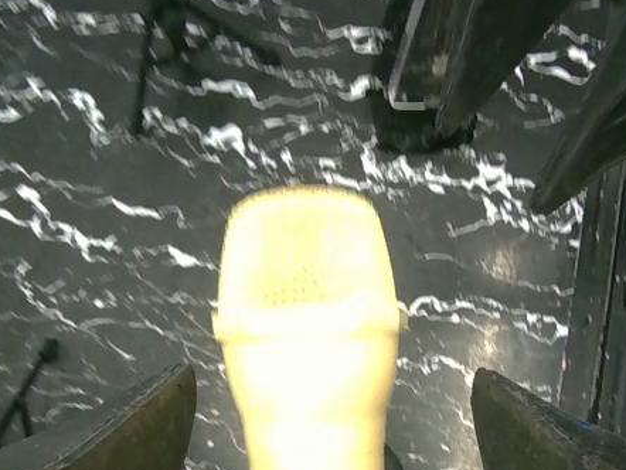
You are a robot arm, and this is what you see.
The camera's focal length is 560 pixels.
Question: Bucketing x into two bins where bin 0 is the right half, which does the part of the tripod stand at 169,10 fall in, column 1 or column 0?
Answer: column 1

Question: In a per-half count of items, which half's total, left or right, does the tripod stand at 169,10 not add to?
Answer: right

